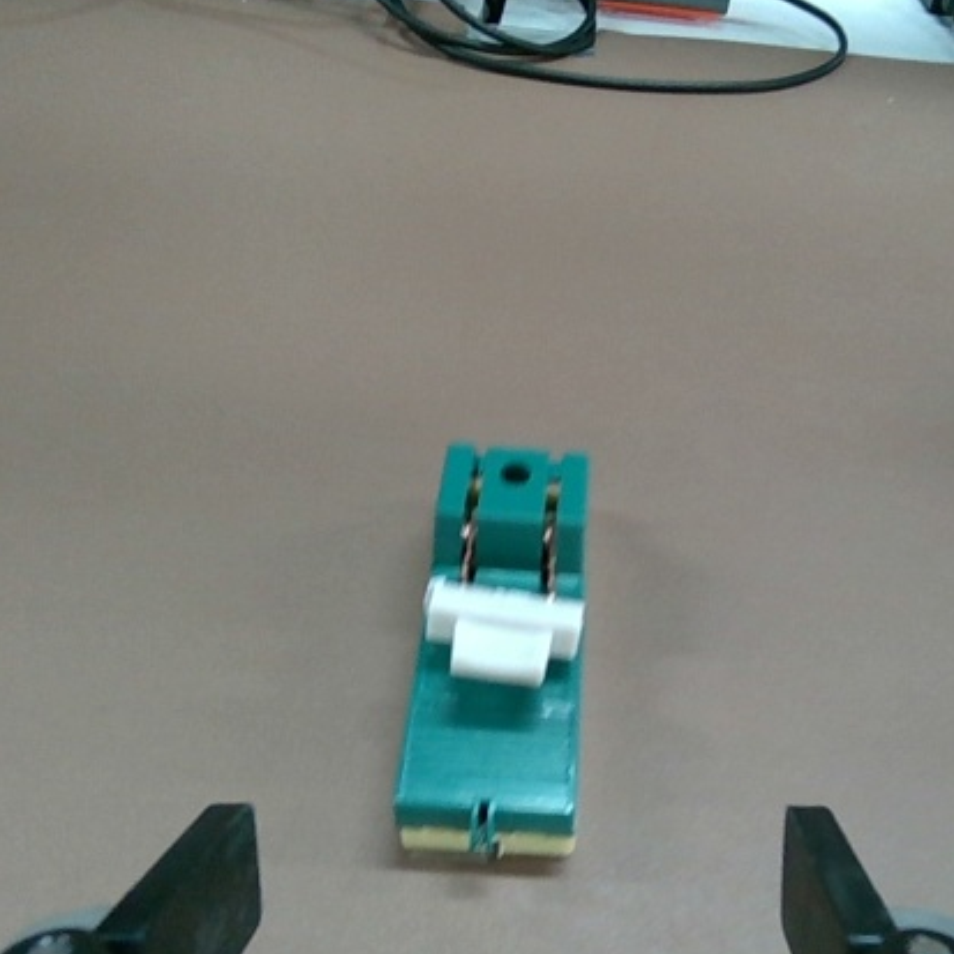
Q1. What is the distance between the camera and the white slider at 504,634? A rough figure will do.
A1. 22 cm

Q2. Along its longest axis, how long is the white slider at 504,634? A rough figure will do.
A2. 4 cm

